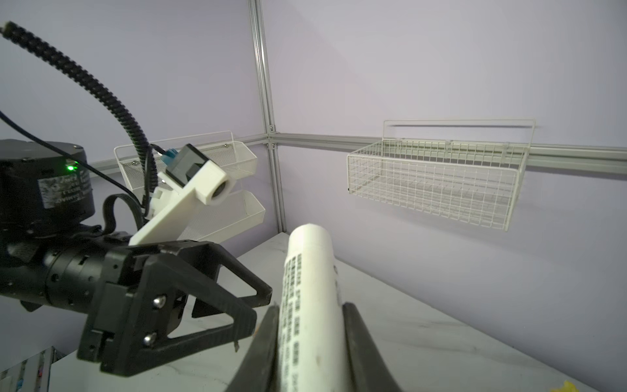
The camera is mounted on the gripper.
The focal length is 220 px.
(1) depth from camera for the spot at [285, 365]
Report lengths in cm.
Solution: Around 6.4 cm.
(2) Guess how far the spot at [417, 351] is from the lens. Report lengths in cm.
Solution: About 47.3 cm from the camera.
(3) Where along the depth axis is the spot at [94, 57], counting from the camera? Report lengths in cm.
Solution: 52.7 cm, roughly.
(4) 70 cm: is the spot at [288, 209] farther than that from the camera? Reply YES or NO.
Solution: YES
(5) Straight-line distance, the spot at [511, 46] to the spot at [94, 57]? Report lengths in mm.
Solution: Best guess: 870 mm.
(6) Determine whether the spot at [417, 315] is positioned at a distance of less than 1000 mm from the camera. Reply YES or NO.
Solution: YES
